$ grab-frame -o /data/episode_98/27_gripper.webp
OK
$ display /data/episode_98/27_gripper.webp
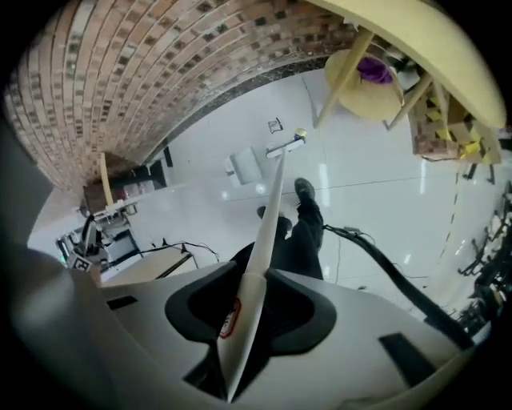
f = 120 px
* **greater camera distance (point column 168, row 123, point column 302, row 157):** point column 168, row 123
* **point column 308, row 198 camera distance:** 676 mm
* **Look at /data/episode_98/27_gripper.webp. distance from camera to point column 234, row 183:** 886 mm
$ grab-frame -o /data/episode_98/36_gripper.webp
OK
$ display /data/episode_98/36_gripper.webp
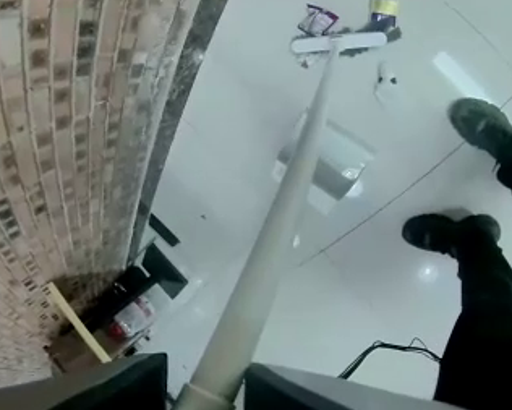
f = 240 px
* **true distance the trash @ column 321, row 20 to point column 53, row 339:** 2821 mm
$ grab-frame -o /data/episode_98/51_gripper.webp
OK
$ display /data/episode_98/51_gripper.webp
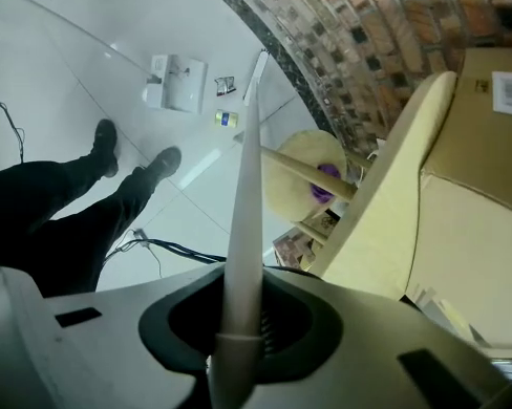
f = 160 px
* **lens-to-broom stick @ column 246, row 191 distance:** 114 mm
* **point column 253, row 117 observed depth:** 172 mm
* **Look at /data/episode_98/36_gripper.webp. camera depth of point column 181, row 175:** 1136 mm
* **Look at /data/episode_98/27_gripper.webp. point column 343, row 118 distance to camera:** 526 mm
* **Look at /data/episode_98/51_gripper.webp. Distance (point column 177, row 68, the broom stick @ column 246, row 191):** 762 mm
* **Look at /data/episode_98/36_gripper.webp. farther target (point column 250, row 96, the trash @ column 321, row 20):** point column 250, row 96
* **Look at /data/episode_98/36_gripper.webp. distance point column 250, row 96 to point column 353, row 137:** 356 mm
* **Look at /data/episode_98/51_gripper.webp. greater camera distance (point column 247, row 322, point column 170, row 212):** point column 170, row 212
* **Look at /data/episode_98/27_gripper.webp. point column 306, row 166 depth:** 709 mm
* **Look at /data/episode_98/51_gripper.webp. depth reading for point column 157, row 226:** 811 mm
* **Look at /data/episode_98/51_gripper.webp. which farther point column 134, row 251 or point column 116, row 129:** point column 134, row 251
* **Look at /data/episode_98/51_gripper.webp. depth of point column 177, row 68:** 484 mm
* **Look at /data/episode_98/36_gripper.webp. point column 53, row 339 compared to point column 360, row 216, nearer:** point column 360, row 216
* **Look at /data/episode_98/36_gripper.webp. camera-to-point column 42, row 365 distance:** 1738 mm
